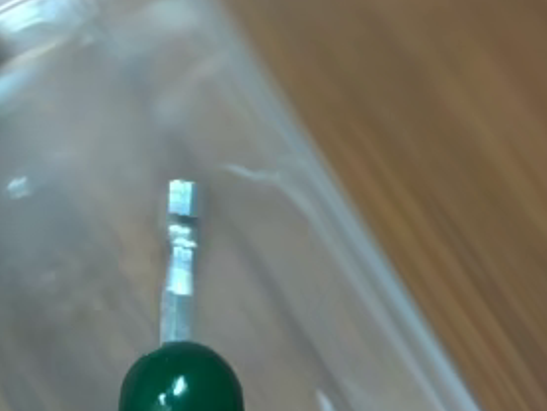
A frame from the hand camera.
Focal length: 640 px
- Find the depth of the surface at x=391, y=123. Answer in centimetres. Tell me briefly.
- Looks like 36.8 centimetres.
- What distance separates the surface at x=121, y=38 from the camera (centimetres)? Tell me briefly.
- 33.4 centimetres, roughly.
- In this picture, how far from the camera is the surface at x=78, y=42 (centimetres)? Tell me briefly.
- Approximately 32.7 centimetres.
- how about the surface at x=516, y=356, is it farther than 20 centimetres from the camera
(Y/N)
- Y
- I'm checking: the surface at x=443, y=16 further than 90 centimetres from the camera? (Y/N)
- N
